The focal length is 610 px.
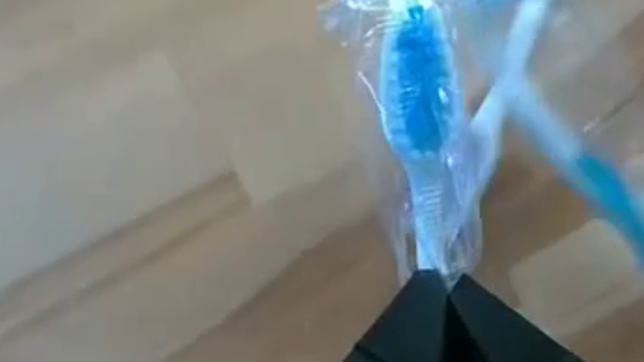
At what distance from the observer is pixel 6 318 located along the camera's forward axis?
0.14 m

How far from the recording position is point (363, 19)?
0.471ft

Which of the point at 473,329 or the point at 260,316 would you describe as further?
the point at 260,316

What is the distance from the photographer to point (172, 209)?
0.14 metres

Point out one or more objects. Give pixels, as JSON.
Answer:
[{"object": "blue-headed toothbrush", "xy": [419, 66]}]

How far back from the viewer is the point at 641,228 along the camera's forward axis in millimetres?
151

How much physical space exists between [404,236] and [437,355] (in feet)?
0.24

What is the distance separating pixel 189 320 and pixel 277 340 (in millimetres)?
21

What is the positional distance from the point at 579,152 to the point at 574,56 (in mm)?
24

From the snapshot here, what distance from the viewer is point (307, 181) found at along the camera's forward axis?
14.4cm

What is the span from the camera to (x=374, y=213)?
0.476ft

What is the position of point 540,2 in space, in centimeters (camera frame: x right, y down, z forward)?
(5.5, -4.5, 14.8)

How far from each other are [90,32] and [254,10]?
0.04 metres

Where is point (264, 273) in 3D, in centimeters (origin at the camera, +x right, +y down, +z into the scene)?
(-1.3, 2.2, 14.3)

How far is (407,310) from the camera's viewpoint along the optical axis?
85 mm

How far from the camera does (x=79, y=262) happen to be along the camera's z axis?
14.0 centimetres

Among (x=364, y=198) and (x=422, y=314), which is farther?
(x=364, y=198)
